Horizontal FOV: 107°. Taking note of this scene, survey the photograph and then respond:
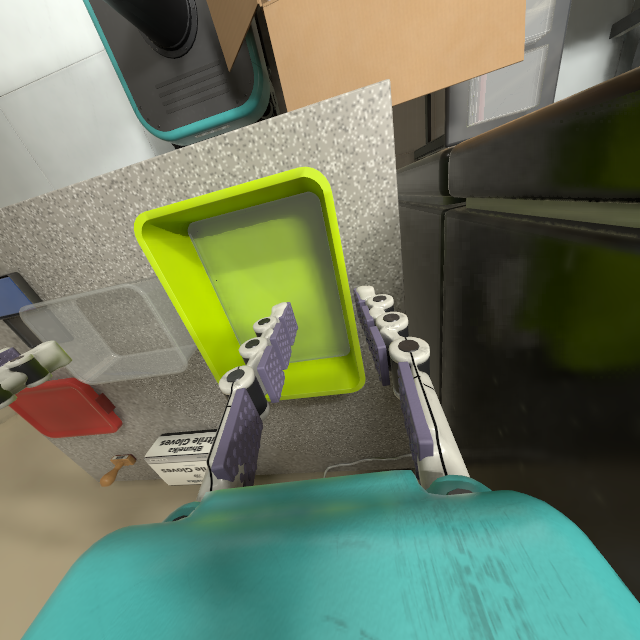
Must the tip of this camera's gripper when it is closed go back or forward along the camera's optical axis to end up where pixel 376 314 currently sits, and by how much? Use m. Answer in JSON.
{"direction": "back", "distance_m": 0.031}

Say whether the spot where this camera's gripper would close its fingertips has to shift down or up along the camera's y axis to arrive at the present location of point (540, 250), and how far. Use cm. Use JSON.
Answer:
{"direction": "up", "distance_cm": 4.5}

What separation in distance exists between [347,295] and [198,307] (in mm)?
222

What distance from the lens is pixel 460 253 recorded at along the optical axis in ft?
0.846

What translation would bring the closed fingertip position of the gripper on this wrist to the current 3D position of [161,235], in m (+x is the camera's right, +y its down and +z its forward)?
(-0.206, -0.109, 0.149)

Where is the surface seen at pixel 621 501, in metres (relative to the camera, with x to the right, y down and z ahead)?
(0.158, 0.095, 0.122)

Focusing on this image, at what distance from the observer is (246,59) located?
2.343 feet

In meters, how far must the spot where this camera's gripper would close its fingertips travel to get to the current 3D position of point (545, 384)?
0.161

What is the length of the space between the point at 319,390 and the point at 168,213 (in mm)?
309

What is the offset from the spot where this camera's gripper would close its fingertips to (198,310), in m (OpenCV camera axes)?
(-0.183, -0.015, 0.196)

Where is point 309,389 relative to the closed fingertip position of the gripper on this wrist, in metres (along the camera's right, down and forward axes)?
(-0.020, 0.113, 0.231)

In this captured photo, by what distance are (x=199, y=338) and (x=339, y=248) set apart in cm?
24.0

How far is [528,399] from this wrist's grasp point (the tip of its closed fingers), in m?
0.176

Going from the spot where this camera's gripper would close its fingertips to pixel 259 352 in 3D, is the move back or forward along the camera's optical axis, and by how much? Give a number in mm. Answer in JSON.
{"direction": "back", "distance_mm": 37}

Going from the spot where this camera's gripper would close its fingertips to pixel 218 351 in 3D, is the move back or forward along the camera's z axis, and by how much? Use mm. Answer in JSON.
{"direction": "forward", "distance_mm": 227}

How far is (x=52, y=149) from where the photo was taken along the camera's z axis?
108.5 cm

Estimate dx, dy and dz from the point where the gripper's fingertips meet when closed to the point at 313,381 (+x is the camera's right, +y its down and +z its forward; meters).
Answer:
(-0.014, 0.102, 0.242)

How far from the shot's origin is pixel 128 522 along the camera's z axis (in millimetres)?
633

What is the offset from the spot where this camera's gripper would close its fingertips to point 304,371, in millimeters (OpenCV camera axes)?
(-31, 91, 266)

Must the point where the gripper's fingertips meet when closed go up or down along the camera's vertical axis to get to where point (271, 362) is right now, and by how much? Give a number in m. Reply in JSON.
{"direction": "down", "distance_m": 0.019}
